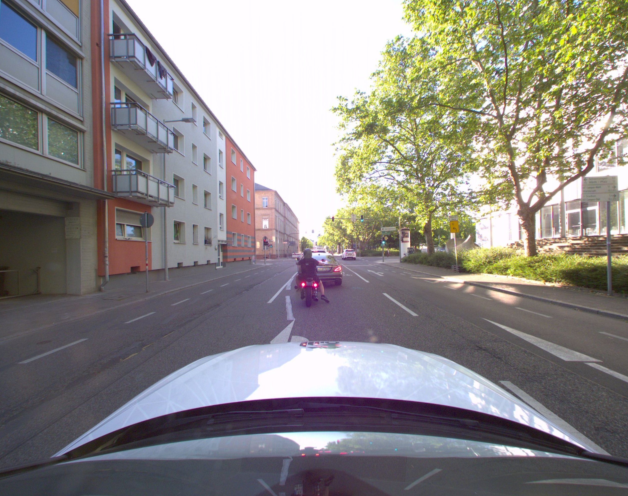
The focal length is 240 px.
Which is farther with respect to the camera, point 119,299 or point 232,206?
point 232,206

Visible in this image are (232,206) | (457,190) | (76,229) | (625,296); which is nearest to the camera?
(625,296)

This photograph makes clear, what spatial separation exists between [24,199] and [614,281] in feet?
60.1

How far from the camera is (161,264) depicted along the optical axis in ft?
43.0

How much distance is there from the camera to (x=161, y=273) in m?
13.3

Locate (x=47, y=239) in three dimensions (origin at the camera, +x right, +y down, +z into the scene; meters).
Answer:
(-9.91, -0.32, 9.16)

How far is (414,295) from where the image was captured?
816cm

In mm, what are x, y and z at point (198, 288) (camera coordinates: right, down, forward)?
(-5265, 1813, 11144)

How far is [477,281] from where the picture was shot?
35.7ft

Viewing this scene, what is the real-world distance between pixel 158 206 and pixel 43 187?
196 inches

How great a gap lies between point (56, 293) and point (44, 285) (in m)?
0.58

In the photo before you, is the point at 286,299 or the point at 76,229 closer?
the point at 286,299

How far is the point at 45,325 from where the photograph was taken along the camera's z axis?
5.76 meters

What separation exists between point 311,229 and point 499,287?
43.7m

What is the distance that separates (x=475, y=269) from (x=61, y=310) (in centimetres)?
1729

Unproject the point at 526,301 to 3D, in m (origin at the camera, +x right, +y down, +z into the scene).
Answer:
(6.39, 1.57, 7.23)

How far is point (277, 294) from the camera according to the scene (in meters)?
8.83

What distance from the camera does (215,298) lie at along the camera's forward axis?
27.3 ft

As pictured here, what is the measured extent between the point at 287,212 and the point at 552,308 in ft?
208

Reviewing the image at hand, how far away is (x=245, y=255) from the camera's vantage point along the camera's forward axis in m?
27.5

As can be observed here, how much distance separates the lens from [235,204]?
2485cm

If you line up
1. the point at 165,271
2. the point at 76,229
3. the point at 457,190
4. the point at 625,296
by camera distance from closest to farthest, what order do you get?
the point at 625,296 → the point at 76,229 → the point at 165,271 → the point at 457,190

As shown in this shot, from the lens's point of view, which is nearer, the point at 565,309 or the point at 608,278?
the point at 565,309
